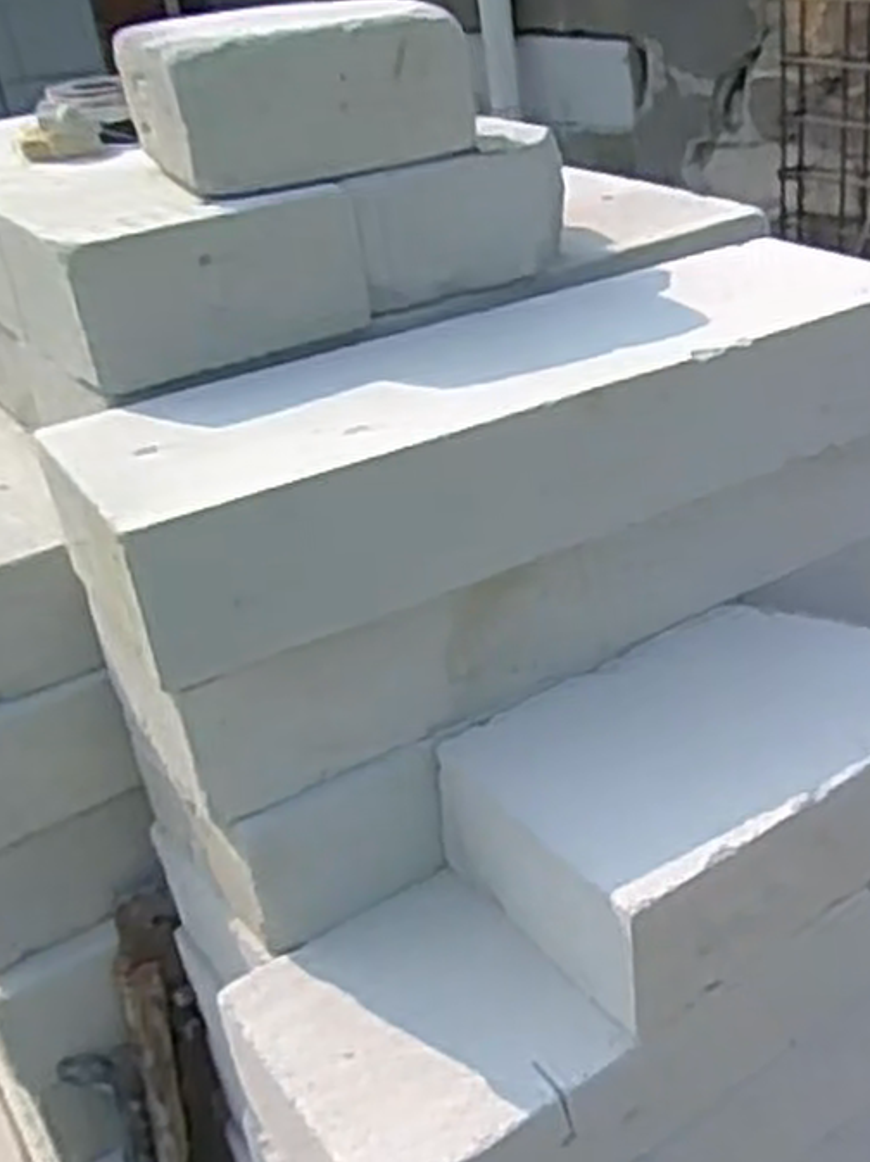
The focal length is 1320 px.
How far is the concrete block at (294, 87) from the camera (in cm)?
93.3
